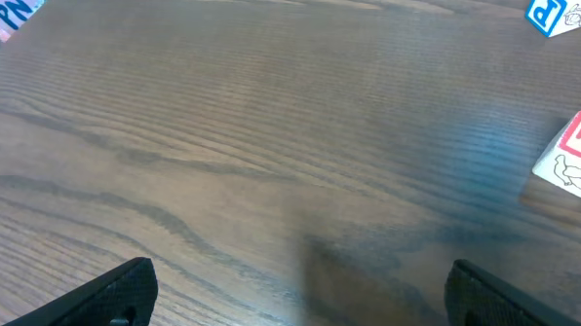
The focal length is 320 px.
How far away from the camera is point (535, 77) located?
8.50 inches

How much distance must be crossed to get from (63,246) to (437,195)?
0.872 feet

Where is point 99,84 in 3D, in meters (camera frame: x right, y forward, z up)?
(-0.191, 0.320, 0.079)

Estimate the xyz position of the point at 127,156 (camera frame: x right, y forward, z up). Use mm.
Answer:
(-135, 265, 6)

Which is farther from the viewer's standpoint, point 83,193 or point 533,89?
point 83,193

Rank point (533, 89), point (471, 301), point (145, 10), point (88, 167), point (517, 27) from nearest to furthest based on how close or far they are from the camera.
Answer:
point (471, 301), point (533, 89), point (517, 27), point (88, 167), point (145, 10)

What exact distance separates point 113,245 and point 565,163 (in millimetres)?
287

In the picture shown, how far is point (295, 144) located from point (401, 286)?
117 mm

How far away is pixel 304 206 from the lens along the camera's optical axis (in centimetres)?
20.9

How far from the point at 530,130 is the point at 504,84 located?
4.1 centimetres

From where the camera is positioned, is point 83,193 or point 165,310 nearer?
point 165,310

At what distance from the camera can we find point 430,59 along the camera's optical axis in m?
0.243

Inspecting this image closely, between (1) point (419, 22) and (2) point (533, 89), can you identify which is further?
(1) point (419, 22)

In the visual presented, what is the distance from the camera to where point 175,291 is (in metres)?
0.202

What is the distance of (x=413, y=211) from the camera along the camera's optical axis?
0.629 feet

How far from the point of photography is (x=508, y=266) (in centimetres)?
16.7

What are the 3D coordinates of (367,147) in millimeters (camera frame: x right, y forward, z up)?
(54, 219, 11)

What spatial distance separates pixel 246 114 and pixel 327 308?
157 millimetres

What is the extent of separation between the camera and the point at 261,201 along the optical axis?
0.715 feet

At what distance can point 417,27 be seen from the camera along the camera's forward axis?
262mm

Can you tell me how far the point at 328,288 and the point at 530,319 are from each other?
5.19 inches

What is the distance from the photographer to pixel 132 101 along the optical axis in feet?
0.972

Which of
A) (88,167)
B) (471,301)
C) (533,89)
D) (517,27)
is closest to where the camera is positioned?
(471,301)
